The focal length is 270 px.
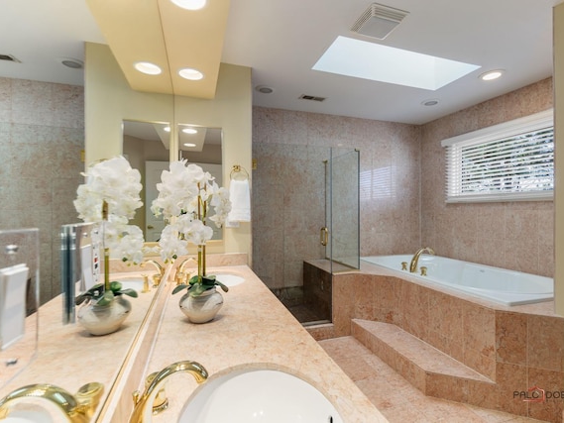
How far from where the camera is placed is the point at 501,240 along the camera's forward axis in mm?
2853

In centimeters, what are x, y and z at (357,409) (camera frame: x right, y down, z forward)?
(17, 44, 59)

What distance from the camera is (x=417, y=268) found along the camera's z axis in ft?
11.3

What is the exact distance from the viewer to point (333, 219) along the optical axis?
326 centimetres

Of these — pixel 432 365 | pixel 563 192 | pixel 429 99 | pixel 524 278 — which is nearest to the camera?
pixel 563 192

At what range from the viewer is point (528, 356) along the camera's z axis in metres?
1.67

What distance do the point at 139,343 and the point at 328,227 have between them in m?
2.70

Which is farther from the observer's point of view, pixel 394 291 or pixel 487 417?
pixel 394 291

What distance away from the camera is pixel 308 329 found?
2724 millimetres

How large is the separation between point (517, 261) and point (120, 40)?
361 cm

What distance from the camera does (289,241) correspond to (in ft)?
10.8

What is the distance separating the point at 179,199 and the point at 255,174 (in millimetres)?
2171

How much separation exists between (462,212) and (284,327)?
127 inches

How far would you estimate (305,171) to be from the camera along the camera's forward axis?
10.9 feet

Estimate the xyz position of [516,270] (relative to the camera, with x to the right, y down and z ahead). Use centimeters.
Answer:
(241, 61, 269)

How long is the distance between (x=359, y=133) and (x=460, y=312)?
255 cm

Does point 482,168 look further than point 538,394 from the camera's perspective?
Yes

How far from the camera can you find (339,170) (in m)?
3.24

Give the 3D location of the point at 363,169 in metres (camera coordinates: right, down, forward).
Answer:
(1.14, -0.58, 3.71)

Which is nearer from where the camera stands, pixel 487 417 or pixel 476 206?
pixel 487 417

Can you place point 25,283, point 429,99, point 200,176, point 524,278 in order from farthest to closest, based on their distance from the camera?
point 429,99, point 524,278, point 200,176, point 25,283

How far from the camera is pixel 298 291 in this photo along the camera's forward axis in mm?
3219

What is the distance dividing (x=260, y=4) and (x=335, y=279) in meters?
2.38
